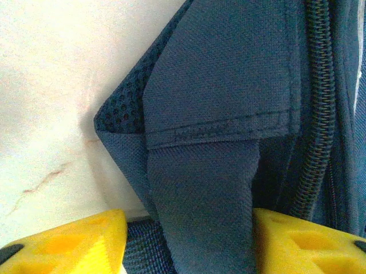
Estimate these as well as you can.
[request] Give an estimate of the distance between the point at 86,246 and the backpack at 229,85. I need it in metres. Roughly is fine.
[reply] 0.06 m
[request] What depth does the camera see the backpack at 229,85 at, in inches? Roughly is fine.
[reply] 3 in
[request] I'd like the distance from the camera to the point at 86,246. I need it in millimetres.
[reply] 63 mm
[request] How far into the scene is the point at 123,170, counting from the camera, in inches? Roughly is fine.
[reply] 4 in
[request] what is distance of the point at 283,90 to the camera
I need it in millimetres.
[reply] 65 mm
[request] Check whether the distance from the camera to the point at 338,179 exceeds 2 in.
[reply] yep
